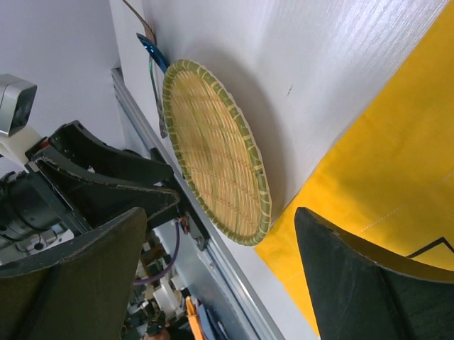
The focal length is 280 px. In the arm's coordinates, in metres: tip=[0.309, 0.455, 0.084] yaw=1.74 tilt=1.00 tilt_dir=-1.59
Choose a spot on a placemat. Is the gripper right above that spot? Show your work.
Placemat: at (384, 198)
Where the gripper would land: (306, 167)
Offset right in the image: about 0.050 m
Offset up in the image: about 0.017 m, ignoring height (the point only appears below the landing spot because of the viewpoint)
Image right, in the arm's axes = (cos(yaw), sin(yaw)) = (cos(1.74), sin(1.74)) = (-0.168, 0.986)
Image up, in the arm's axes = (-sin(yaw), cos(yaw)) = (-0.986, -0.168)
Move = offset right * image right + offset up * image up = 0.050 * (-0.168, 0.986) + 0.017 * (-0.986, -0.168) = (-0.025, 0.046) m
Goal = tip + move = (0.309, 0.455) + (-0.025, 0.046) = (0.284, 0.501) m
Distance to move = sqrt((-0.025)^2 + 0.046^2) = 0.052 m
Lined up (within 0.02 m)? 0.052 >= 0.02, so no
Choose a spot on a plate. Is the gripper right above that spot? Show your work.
Plate: at (216, 170)
Where the gripper would land: (306, 167)
Offset right in the image: about -0.102 m
Offset up in the image: about -0.074 m
Image right, in the arm's axes = (cos(yaw), sin(yaw)) = (cos(1.74), sin(1.74)) = (-0.168, 0.986)
Image up, in the arm's axes = (-sin(yaw), cos(yaw)) = (-0.986, -0.168)
Move = offset right * image right + offset up * image up = -0.102 * (-0.168, 0.986) + (-0.074) * (-0.986, -0.168) = (0.090, -0.088) m
Goal = tip + move = (0.309, 0.455) + (0.090, -0.088) = (0.399, 0.367) m
Distance to move = sqrt(0.090^2 + (-0.088)^2) = 0.126 m
Lined up (within 0.02 m)? 0.126 >= 0.02, so no
